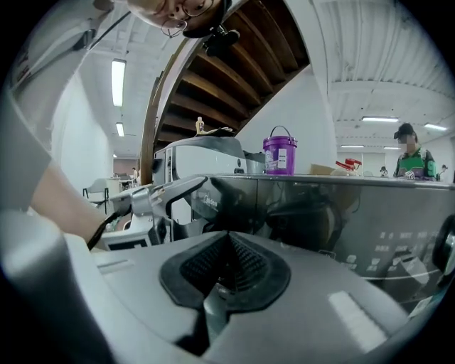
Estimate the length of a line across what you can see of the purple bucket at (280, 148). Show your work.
Real size ≈ 14.1 cm
Opposite edges: (264, 149), (295, 151)
Apparent size = √((295 - 264)² + (151 - 149)²) = 31 px
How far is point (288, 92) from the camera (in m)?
1.21
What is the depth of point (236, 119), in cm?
170.3
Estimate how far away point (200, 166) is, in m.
0.52
